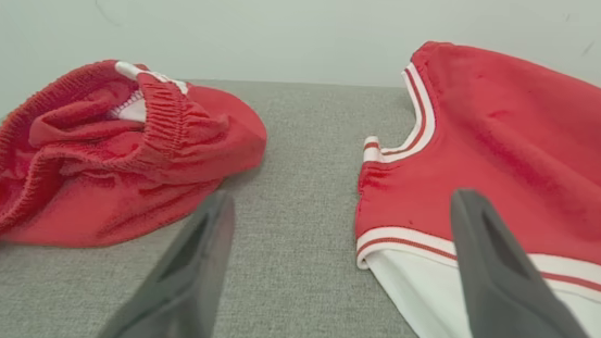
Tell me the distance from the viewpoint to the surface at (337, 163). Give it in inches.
That's 13.9 in.
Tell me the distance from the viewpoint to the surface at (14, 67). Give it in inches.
That's 27.9 in.
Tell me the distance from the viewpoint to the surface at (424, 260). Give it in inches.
That's 9.8 in.
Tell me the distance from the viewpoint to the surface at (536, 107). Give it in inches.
That's 14.0 in.
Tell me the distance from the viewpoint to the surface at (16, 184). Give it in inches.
That's 11.5 in.
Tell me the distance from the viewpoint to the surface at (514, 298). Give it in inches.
That's 3.1 in.
